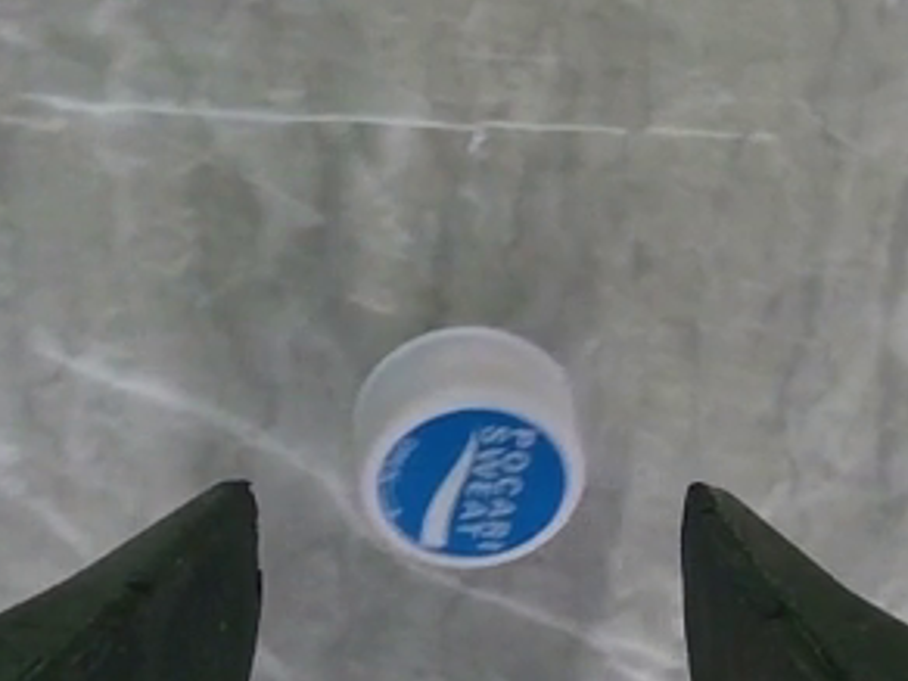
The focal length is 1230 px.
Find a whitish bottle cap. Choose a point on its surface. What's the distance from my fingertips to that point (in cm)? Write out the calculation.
Where the fingertips would meet: pixel (464, 515), depth ≈ 14.9 cm
Whitish bottle cap: pixel (467, 446), depth ≈ 15.5 cm
Forward = object depth − fingertip depth = 15.5 − 14.9 = 0.6 cm
Right of the fingertips ≈ 0.0 cm
Down from the fingertips ≈ -0.8 cm
Total distance = √(forward² + right² + down²) = √(0.6² + 0.0² + (-0.8)²) = 1.0 cm
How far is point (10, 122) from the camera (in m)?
0.143
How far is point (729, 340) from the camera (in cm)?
16.8
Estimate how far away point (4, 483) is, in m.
0.170
